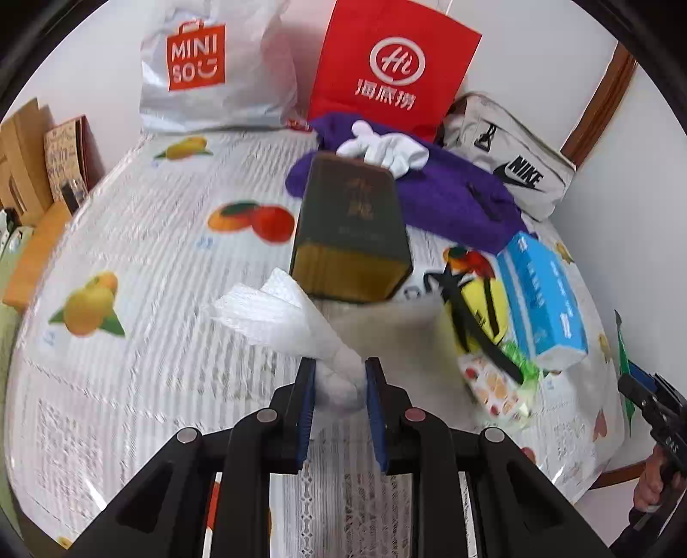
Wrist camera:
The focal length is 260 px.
Point <224, 136> vs point <223, 343>: is the first one farther from the camera?
Answer:
yes
how far behind point <385, 271>, depth-wise, is point <208, 159> (inches)? Roughly is fine.
Answer:
4
How far does point <518, 392> lie from the point of view of this shot (inches)? Roughly is fine.
Answer:
7
Give me the range from the camera to point <274, 110>. In inches, please. Roughly is fine.
Answer:
12
How far away from the viewer does point <239, 337> sit (inches)? Roughly is fine.
Answer:
7
